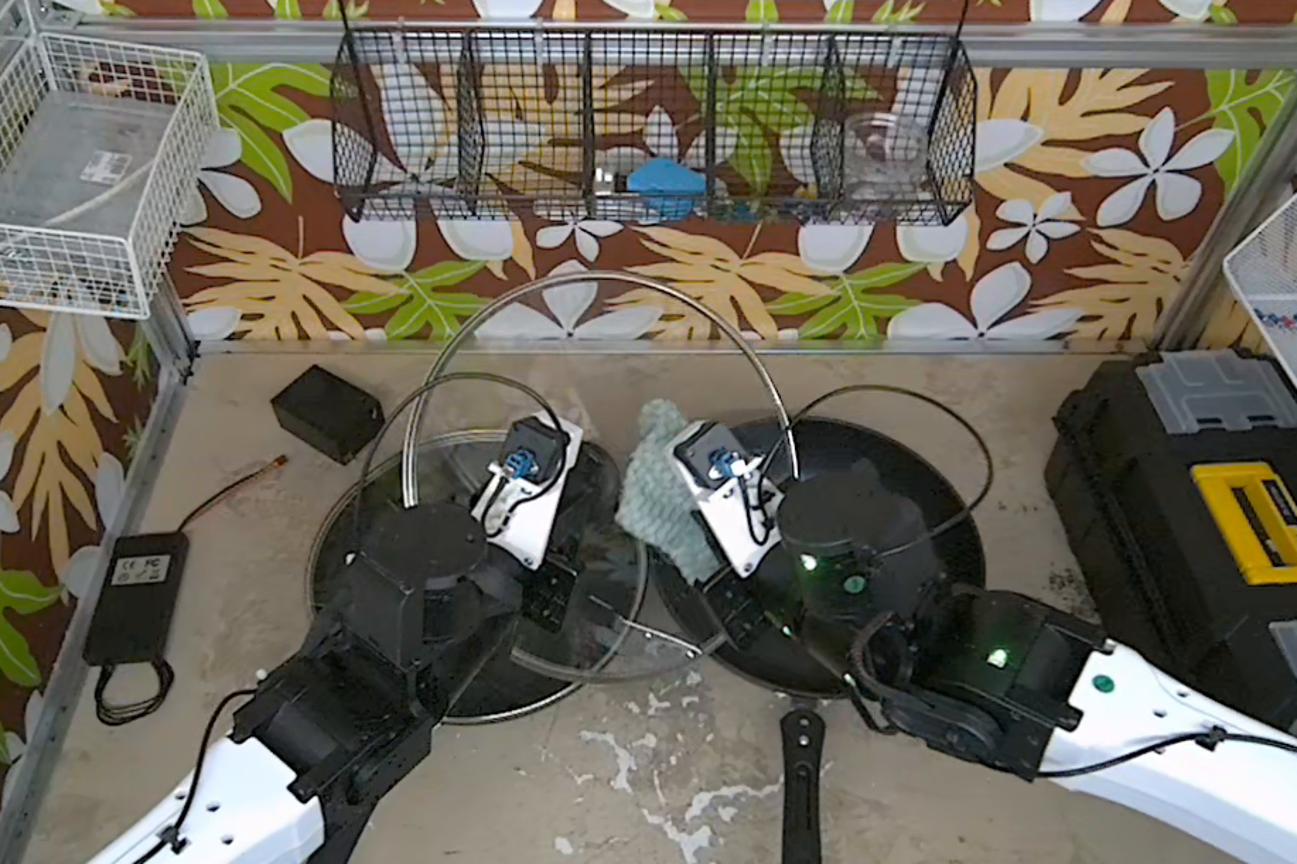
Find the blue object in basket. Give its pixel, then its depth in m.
(671, 185), 0.952 m
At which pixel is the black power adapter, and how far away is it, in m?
(139, 601), 1.001 m
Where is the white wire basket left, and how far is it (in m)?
(62, 171), 0.871 m
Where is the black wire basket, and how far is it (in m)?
(720, 111), 0.996 m
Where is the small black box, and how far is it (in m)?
(350, 417), 1.116 m
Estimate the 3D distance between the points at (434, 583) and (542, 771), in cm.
44.3
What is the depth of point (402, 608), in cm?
52.3
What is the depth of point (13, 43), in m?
0.90
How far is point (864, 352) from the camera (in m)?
1.26
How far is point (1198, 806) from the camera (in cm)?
46.4
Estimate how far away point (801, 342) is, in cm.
127.6
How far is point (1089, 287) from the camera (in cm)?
120.3
